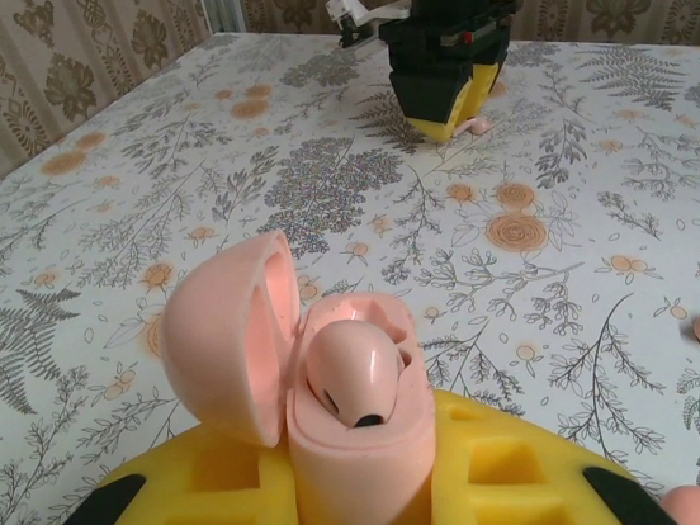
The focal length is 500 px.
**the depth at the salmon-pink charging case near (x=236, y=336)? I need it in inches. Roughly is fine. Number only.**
2

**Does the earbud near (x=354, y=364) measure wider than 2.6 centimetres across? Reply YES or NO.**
NO

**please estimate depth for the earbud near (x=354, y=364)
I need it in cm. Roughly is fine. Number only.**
6

